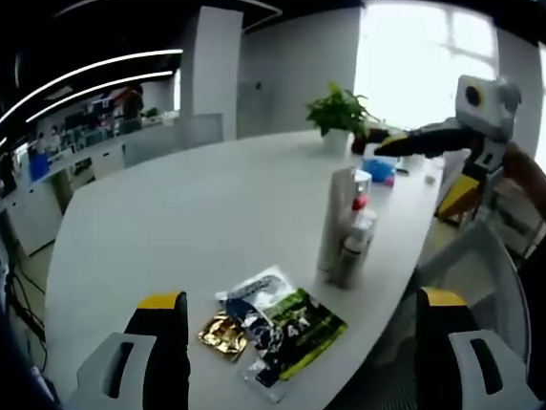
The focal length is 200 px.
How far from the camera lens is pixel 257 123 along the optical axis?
316.5 cm

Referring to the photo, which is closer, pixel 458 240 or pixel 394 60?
pixel 458 240

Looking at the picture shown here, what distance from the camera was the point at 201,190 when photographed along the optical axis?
596 mm

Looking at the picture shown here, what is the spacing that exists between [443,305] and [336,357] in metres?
0.189

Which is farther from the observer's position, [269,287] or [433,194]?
[433,194]

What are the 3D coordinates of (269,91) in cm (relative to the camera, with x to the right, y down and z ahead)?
(-9.1, -174.2, 277.1)

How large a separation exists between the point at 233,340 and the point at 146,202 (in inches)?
19.71

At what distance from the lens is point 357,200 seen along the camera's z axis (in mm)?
267

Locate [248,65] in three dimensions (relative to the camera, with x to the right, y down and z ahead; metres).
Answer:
(-0.478, -2.344, 2.824)

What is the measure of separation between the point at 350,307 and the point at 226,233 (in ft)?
0.914

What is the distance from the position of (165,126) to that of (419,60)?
2427 millimetres

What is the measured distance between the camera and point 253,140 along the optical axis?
124.1cm

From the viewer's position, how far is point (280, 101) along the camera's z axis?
2729 mm

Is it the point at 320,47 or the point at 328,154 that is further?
the point at 320,47

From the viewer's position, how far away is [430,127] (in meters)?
0.174

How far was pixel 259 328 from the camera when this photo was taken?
0.229 m

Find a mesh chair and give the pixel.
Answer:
[467, 268]

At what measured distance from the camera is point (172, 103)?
171.92 inches

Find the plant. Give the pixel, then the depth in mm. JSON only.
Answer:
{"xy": [341, 113], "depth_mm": 893}
